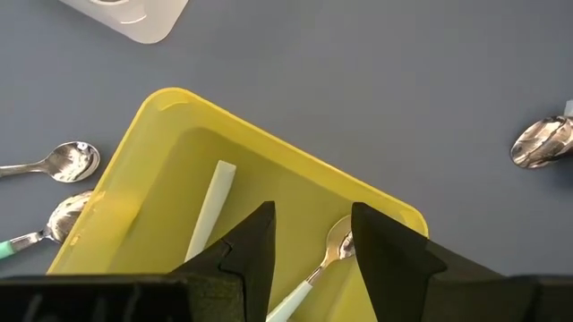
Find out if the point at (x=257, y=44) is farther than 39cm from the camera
no
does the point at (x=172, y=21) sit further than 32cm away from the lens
no
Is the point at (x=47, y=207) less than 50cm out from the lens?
yes
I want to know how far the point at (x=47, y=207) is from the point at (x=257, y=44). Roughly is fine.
Looks like 20cm.
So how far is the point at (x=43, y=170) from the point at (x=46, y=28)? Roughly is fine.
About 11cm, straight-line.
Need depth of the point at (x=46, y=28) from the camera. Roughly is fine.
It's 22cm away.
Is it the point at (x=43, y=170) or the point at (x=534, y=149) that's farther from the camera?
The point at (x=534, y=149) is farther.
